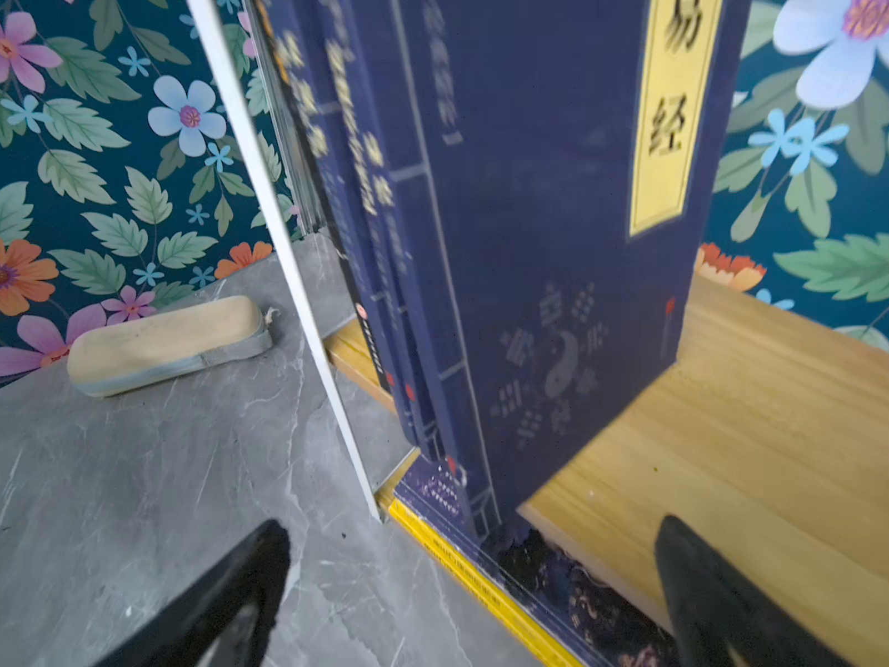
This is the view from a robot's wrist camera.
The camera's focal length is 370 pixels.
Do the gripper's fingertips sit within 21cm of the white post at <260, 177>, measured in a straight line?
A. No
B. Yes
-> B. Yes
Which direction, right or left, would a robot push the white post at <260, 177> to get it to the navy book at <545, 117>?
A. left
B. right
-> B. right
i'm wondering: would 9cm forward leave the fingertips short of the navy book at <545, 117>?
A. No
B. Yes
-> A. No
